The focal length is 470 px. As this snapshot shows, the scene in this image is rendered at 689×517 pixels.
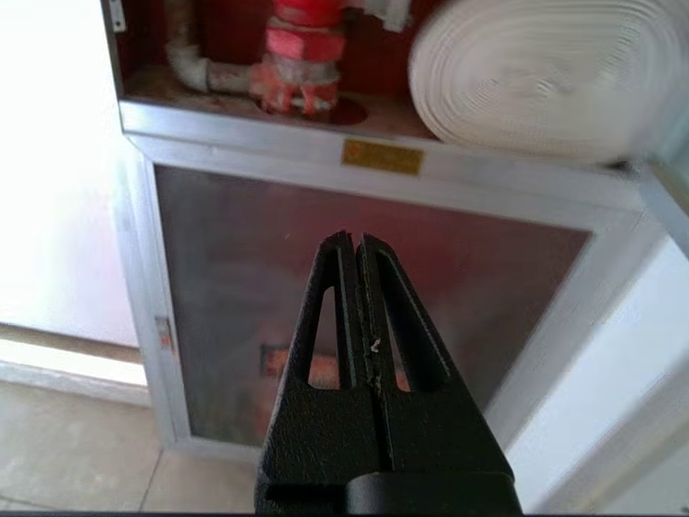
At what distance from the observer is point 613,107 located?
0.523m

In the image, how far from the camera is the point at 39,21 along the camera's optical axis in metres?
0.691

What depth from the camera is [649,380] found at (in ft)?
1.859

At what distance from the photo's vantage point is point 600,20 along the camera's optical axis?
0.482m

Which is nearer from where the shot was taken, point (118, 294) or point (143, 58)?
point (143, 58)

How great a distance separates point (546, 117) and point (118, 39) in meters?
0.483

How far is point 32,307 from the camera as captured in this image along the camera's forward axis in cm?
111.7

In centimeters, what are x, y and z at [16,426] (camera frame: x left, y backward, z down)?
(85.7, -117.2, 43.9)

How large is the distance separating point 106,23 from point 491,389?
74.5 centimetres

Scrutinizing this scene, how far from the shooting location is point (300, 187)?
58.2cm

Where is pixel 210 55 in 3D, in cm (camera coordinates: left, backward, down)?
(18.4, -63.9, -27.8)

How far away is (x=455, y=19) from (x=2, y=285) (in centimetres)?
114.0

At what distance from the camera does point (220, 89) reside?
23.22 inches

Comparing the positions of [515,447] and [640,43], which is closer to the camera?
[640,43]

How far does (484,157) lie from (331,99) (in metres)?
0.194

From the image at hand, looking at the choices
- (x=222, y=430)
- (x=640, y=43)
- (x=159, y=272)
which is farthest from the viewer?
(x=222, y=430)

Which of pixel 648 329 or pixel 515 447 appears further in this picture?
pixel 515 447

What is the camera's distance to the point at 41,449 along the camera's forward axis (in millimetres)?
1143

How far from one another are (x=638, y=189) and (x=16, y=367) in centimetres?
143.9

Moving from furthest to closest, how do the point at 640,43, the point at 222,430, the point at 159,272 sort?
the point at 222,430 > the point at 159,272 > the point at 640,43

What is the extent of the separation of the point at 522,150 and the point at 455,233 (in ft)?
0.404

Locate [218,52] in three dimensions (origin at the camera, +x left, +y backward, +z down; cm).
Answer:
(17.3, -63.9, -28.2)

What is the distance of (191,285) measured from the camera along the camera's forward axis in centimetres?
70.9
